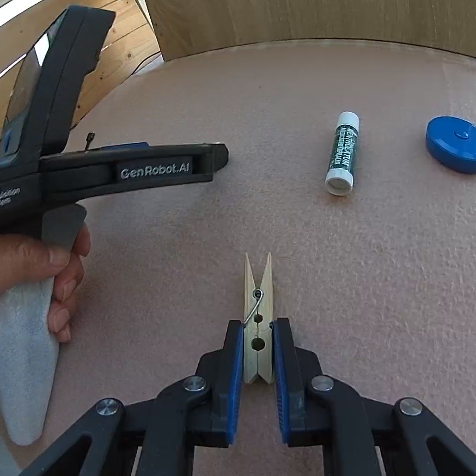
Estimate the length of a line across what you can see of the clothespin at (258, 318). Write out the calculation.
Actual size ≈ 1.2 cm
Opposite edges: (244, 318), (272, 318)
Size in pixels = 272 − 244 = 28 px
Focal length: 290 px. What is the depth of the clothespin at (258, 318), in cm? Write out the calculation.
Depth = focal length × actual size ÷ size in pixels = 290 × 1.2 ÷ 28 = 12.4 cm
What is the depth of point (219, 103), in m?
0.26
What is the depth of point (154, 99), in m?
0.33
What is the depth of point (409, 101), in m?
0.19
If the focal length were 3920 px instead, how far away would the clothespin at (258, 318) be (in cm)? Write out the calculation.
Depth = focal length × actual size ÷ size in pixels = 3920 × 1.2 ÷ 28 = 168.0 cm
